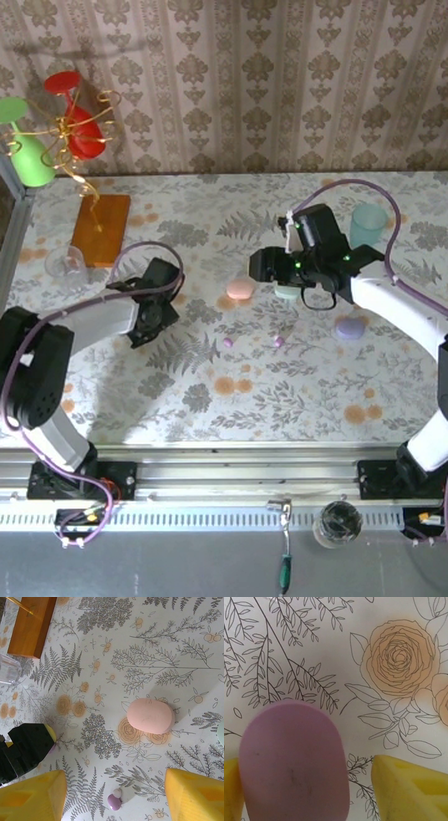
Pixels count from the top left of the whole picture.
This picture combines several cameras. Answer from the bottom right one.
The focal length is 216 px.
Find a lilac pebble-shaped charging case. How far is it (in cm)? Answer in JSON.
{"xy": [293, 768], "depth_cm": 7.7}
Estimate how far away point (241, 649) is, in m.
0.100
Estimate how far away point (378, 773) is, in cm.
8.3
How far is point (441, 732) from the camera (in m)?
0.113
